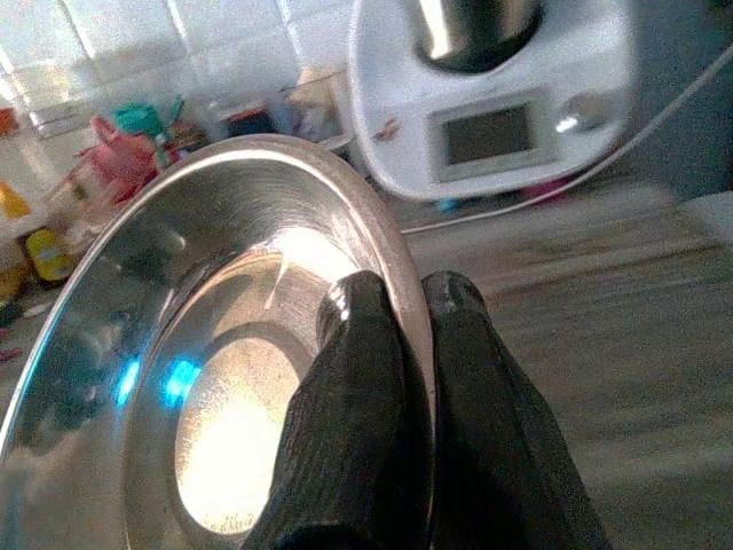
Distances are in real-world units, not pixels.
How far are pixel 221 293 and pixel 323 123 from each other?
1.902 ft

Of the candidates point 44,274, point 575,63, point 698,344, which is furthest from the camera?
point 44,274

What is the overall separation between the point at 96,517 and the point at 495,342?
0.160 meters

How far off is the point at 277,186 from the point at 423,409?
87 millimetres

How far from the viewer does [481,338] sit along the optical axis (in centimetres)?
7.1

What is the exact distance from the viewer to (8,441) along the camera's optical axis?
0.158 metres

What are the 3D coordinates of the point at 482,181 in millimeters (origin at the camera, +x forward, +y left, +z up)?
(449, -111, 85)

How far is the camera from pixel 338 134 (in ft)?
2.302

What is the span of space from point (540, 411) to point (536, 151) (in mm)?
416

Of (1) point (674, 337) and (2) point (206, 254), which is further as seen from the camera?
(1) point (674, 337)

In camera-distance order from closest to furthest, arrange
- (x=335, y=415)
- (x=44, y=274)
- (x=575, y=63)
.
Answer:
(x=335, y=415) < (x=575, y=63) < (x=44, y=274)

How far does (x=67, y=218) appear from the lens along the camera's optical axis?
646 mm

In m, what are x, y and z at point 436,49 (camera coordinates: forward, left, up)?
(0.495, -0.073, 0.235)

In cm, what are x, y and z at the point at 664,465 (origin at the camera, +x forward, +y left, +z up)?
(17.7, -11.3, -7.5)

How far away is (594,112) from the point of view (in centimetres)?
41.8

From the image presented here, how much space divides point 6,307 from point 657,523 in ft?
2.381

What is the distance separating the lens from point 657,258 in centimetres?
30.2

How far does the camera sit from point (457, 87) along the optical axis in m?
0.480

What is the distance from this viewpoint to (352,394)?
62mm

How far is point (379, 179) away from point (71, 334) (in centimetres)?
37.1

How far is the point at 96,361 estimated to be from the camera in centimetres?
17.5

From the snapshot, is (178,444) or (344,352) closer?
(344,352)

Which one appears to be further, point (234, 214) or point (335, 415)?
point (234, 214)
